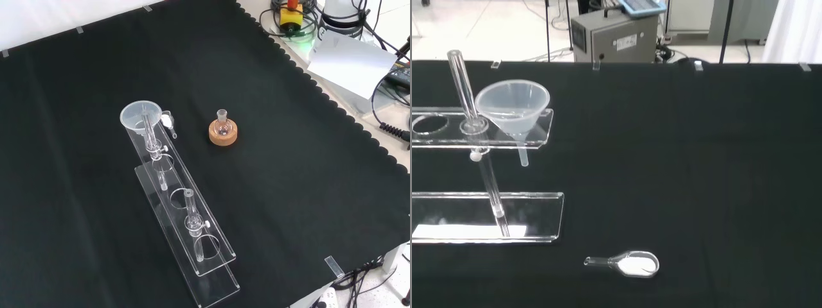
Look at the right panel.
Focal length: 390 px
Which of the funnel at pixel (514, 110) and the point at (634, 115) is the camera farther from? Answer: The point at (634, 115)
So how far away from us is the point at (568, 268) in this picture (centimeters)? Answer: 56.2cm
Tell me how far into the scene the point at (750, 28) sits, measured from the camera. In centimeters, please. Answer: 221.6cm
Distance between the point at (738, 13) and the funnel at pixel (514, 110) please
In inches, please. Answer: 77.1in
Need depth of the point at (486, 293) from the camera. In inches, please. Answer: 20.9in
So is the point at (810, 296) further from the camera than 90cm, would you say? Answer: No
